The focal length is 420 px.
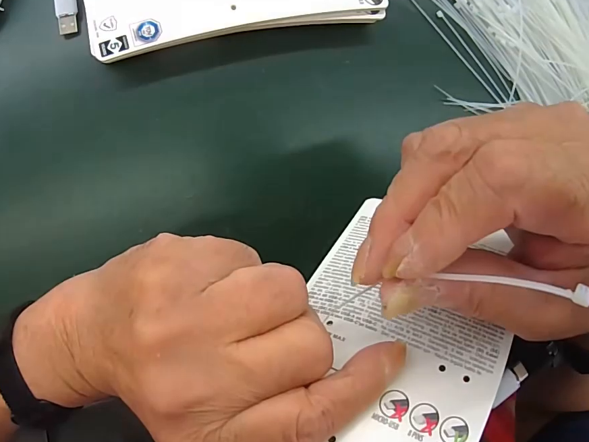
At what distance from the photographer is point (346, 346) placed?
0.17 meters

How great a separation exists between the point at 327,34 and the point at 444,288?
0.638ft

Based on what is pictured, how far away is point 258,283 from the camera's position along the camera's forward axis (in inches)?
5.45

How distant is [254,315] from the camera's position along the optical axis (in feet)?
0.44

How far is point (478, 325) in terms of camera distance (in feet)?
0.53

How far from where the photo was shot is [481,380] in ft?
0.47

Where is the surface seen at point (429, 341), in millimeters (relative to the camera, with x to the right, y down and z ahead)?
(57, 46, 160)

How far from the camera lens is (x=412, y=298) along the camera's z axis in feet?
0.41

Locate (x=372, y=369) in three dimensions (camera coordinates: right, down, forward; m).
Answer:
(0.029, 0.051, 0.140)

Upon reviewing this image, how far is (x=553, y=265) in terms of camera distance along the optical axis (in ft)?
0.39

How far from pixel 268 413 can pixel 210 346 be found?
3.0 cm

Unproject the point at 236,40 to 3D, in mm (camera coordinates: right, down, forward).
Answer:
(-31, -114, 244)

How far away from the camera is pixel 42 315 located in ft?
0.56

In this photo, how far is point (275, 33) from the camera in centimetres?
24.8
